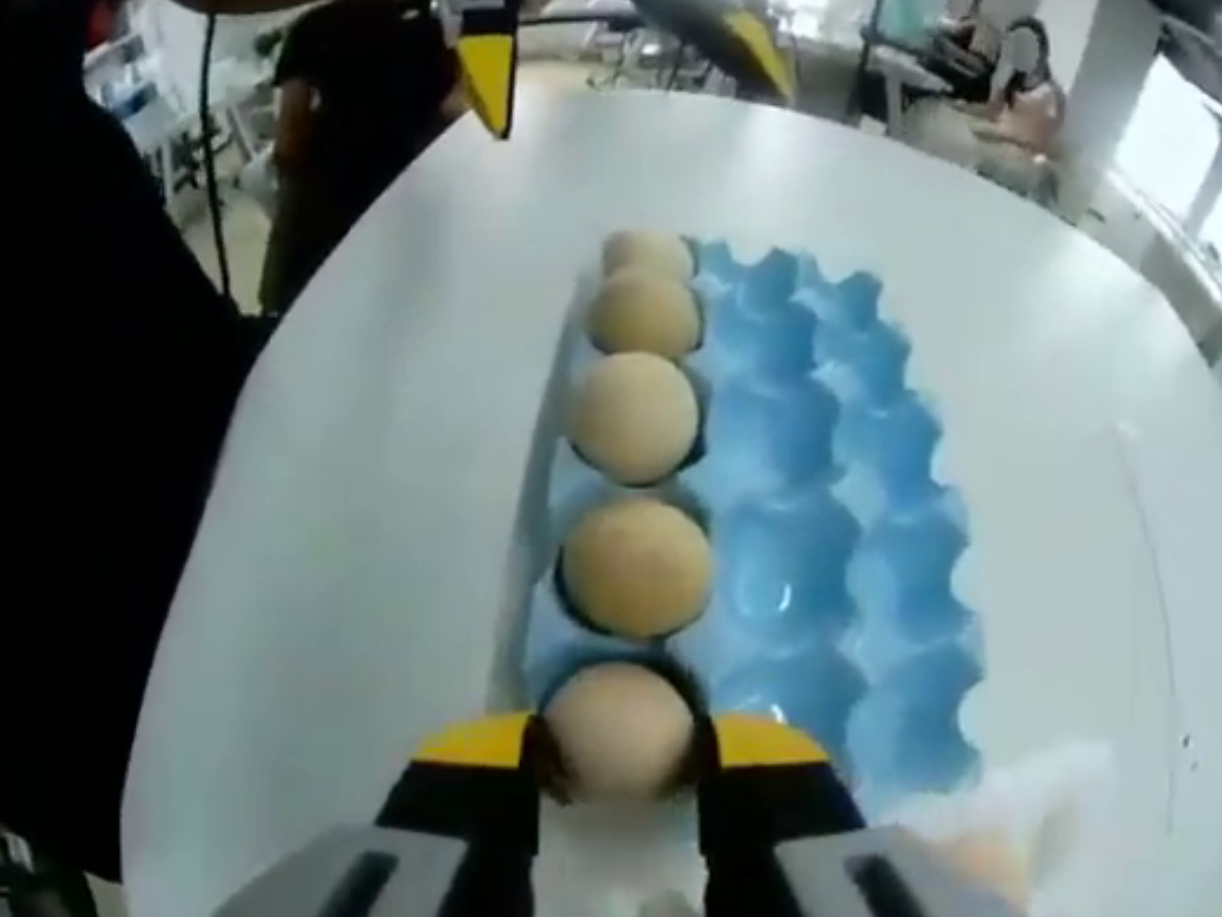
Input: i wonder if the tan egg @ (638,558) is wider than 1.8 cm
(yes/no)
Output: yes
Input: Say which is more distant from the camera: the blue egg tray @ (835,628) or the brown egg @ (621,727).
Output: the blue egg tray
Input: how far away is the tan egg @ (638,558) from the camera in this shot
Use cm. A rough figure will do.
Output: 12 cm
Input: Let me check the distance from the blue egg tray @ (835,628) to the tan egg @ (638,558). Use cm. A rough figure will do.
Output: 6 cm
